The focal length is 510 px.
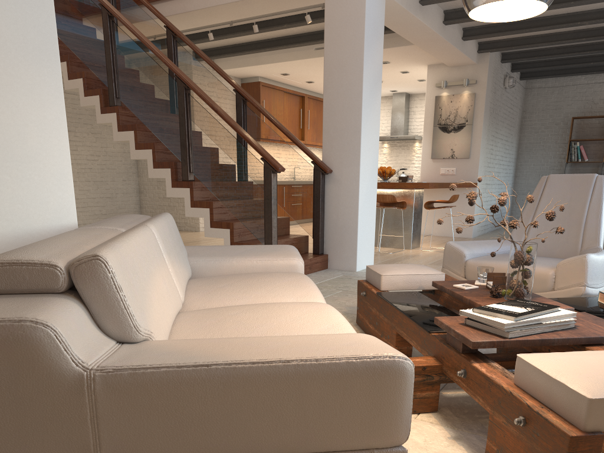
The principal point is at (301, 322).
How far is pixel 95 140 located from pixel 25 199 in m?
7.67

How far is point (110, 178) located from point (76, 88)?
3.96 m

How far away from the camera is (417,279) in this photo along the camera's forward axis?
10.1ft

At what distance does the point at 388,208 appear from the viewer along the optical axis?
733cm

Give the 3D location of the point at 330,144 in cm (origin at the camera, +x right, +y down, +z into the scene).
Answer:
(29, -185, 533)

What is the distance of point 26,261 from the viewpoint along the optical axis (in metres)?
1.32

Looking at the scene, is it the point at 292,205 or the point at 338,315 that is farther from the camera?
the point at 292,205

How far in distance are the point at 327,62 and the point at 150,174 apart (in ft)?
7.00

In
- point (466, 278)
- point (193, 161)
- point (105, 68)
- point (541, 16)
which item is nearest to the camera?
point (466, 278)

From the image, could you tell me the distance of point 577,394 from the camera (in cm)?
136

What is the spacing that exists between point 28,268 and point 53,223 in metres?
1.32

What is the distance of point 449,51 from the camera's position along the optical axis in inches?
292

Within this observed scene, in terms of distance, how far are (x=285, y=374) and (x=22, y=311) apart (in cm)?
62

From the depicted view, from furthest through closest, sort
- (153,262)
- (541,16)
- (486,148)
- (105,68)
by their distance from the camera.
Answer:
(486,148), (541,16), (105,68), (153,262)

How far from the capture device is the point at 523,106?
35.8 feet

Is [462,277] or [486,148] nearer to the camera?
[462,277]

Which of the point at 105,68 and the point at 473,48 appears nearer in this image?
the point at 105,68

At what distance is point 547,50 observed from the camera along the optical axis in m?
8.39

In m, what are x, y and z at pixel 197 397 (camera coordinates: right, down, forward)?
(-0.25, 0.18, 1.21)

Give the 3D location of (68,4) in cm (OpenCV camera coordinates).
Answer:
(-252, -342, 553)

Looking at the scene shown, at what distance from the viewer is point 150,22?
6.13 metres

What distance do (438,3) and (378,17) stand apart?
129 centimetres

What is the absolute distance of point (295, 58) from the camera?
27.4 ft
